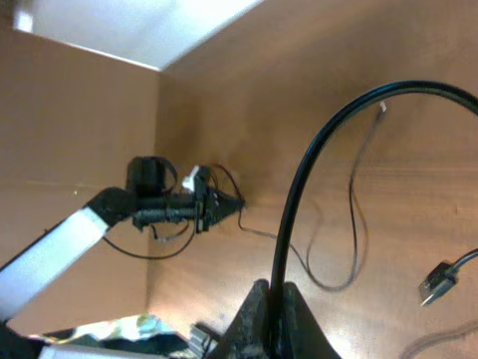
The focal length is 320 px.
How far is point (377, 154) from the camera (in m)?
0.455
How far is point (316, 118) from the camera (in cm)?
54.7
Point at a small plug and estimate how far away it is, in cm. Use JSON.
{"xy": [439, 280], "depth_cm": 37.9}
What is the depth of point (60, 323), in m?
0.896
